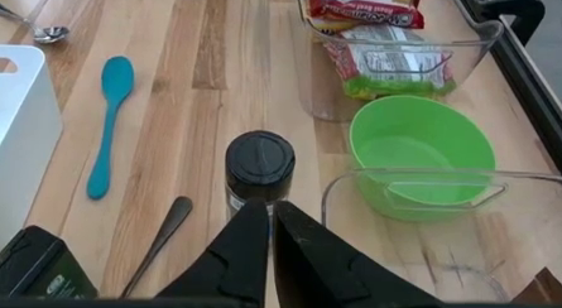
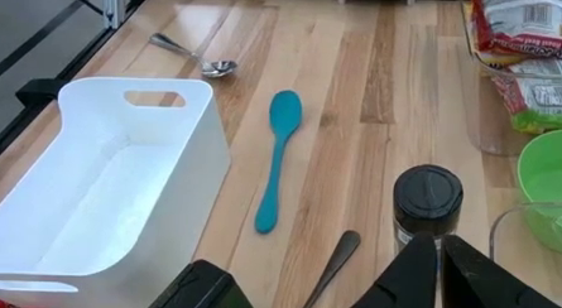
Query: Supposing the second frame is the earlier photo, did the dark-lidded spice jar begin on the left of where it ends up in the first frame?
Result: no
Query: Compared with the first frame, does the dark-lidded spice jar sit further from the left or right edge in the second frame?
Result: left
